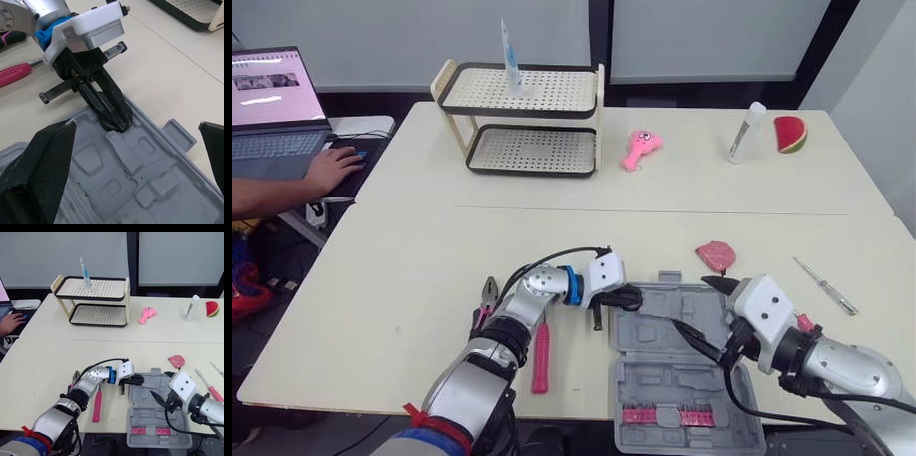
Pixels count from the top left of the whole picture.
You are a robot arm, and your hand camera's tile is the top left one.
[request] Order the point at [206, 85] and the tape roll at [107, 125] by distance to the camera: which is closest?
[reply] The tape roll at [107, 125]
[request] Determine whether the point at [47, 22] is positioned farther from the camera than the point at [219, 140].
[reply] Yes
[request] Please tell me the depth of the point at [115, 181] as seen from the camera.
[reply] 0.194 meters
[request] Is the point at [106, 134] farther from the camera than the point at [27, 88], or is it the other way around?
[reply] The point at [27, 88]
[request] Find the distance between the point at [142, 89] and the camera.
[reply] 0.278 meters
